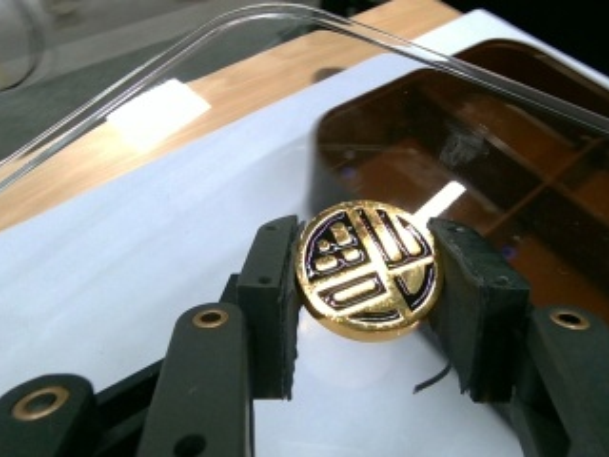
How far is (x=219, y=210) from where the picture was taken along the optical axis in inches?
12.13

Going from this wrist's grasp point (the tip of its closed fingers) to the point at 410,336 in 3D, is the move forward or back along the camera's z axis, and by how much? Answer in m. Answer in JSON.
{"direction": "forward", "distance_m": 0.145}

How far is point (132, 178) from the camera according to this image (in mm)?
323

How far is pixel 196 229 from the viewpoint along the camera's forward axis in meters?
0.30

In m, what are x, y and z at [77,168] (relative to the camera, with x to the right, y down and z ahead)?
(-0.177, -0.047, 0.331)

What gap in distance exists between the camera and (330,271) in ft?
0.29

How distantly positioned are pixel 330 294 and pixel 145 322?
0.667ft

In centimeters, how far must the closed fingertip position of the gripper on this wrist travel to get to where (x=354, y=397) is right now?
15.2

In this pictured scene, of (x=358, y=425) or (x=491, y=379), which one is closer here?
(x=491, y=379)

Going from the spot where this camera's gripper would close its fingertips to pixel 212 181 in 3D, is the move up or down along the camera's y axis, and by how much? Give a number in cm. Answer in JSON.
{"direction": "up", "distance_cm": 4.4}

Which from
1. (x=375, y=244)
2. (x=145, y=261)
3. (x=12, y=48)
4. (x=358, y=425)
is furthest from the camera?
(x=12, y=48)

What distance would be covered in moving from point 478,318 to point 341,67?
0.40 metres

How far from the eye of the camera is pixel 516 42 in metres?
0.36

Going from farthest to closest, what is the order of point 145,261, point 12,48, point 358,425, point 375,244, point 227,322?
point 12,48
point 145,261
point 358,425
point 375,244
point 227,322

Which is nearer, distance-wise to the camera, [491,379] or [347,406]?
[491,379]

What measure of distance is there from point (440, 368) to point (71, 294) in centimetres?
23.4

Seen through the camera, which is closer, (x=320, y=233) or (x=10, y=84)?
(x=320, y=233)

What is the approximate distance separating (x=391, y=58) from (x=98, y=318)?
37.1cm

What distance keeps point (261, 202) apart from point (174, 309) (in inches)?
3.92

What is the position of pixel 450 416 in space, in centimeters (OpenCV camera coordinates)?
(8.4, 10.8, 23.2)

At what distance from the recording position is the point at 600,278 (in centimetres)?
27.9

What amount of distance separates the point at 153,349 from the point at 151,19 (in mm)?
1742

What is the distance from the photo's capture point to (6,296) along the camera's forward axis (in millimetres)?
264

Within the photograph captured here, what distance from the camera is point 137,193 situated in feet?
1.03

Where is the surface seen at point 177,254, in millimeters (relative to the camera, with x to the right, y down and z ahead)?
(-85, 17, 286)

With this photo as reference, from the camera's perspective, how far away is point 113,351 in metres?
0.25

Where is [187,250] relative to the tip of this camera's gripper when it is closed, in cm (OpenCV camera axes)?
(-9.6, 0.7, 17.5)
